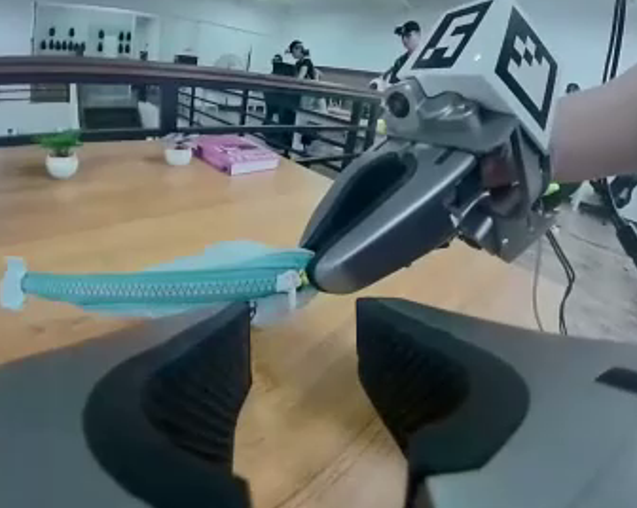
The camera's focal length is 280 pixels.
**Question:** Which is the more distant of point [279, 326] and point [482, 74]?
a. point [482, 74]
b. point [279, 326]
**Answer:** b. point [279, 326]

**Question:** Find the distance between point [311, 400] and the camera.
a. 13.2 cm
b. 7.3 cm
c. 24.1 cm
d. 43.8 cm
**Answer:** c. 24.1 cm

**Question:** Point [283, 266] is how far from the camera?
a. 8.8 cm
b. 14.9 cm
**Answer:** b. 14.9 cm

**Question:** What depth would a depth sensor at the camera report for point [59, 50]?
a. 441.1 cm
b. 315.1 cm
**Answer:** b. 315.1 cm

